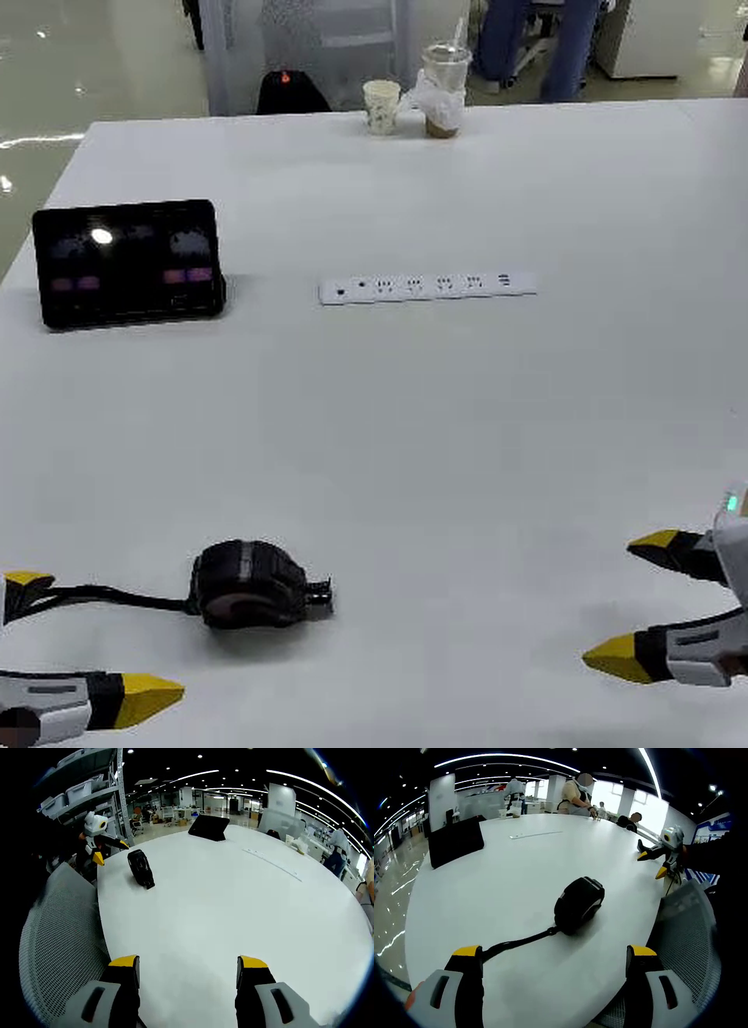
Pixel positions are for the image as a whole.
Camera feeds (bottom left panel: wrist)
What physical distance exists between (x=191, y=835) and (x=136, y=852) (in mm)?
410

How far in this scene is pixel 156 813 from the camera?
3.941 metres

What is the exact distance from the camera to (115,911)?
0.820ft

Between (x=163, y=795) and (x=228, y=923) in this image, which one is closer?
(x=228, y=923)

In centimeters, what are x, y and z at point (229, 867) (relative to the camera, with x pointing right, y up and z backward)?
(12.9, 9.0, -36.4)

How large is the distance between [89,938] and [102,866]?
0.366 meters

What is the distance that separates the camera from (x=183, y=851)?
1.488 ft

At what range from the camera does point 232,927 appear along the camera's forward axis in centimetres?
21.2

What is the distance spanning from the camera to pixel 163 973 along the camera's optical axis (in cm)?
15.9

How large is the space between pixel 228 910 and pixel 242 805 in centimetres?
628.6

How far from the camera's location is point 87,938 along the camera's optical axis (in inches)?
7.08

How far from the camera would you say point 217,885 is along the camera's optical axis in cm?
30.0

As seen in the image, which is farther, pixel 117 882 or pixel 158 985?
pixel 117 882

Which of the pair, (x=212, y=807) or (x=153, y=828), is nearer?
(x=153, y=828)

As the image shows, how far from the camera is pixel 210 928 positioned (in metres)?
0.215

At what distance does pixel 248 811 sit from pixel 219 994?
6212 mm

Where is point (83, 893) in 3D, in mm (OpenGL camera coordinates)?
(-305, 6, -266)
